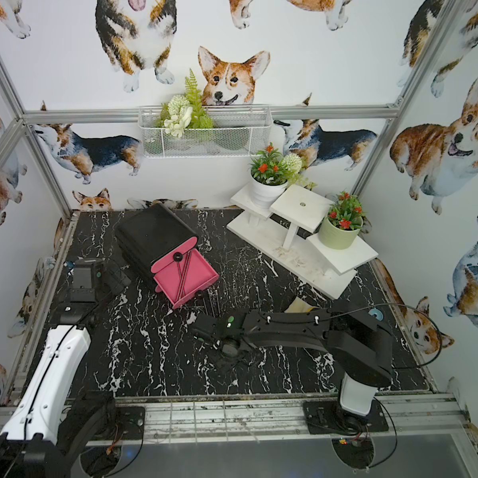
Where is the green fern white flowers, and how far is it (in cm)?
(179, 113), 81.1 cm
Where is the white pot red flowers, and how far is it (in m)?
(271, 172), 0.921 m
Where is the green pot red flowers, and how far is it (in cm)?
(340, 228), 83.3 cm
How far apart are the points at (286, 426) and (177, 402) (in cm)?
28.2
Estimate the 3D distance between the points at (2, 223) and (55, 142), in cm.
34.7
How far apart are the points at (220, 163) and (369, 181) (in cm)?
57.8
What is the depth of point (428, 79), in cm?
85.2
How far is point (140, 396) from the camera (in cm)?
79.7
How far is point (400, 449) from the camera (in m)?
0.717
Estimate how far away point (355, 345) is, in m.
0.467
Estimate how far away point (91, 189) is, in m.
1.189
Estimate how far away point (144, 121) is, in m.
0.938
